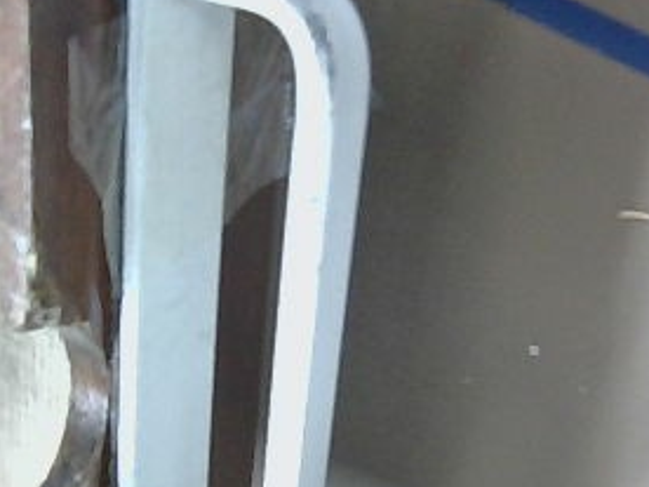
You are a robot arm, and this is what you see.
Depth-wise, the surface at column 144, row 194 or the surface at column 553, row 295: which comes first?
surface at column 144, row 194
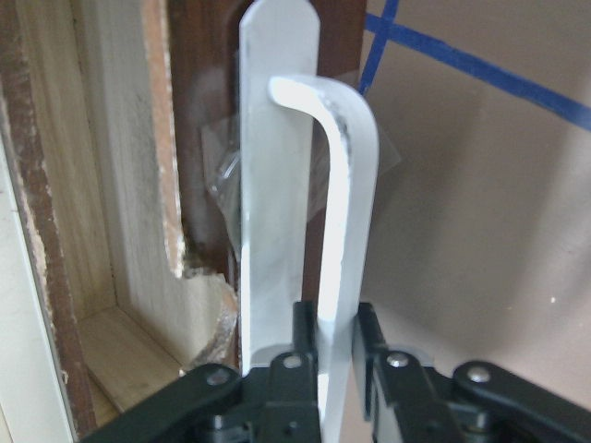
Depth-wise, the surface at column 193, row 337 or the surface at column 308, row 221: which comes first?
surface at column 308, row 221
